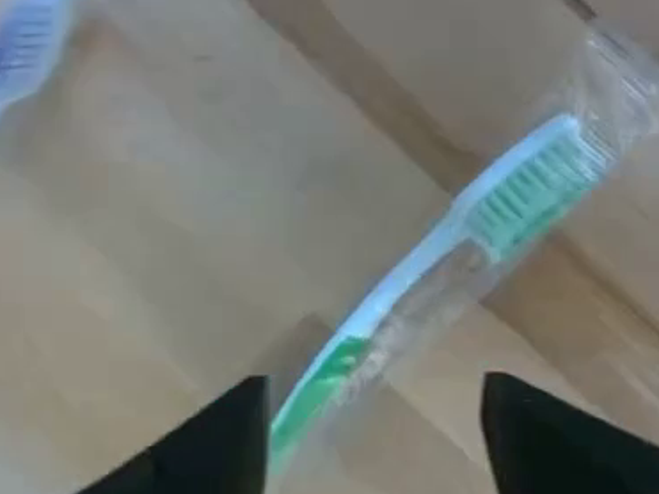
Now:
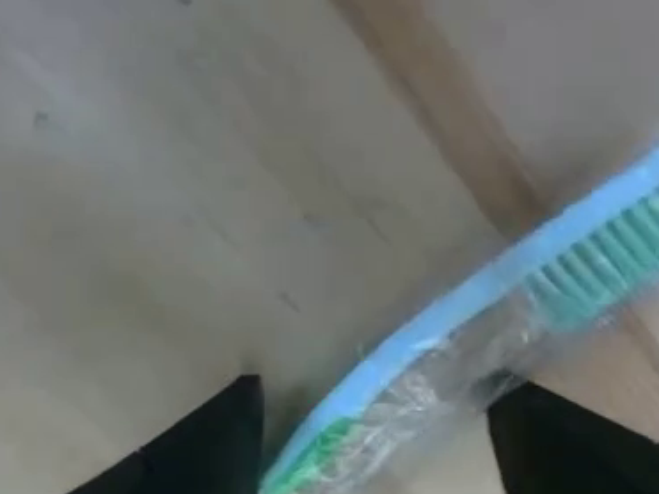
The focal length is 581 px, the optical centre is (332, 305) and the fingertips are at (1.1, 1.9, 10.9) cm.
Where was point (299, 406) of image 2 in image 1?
[315, 337]
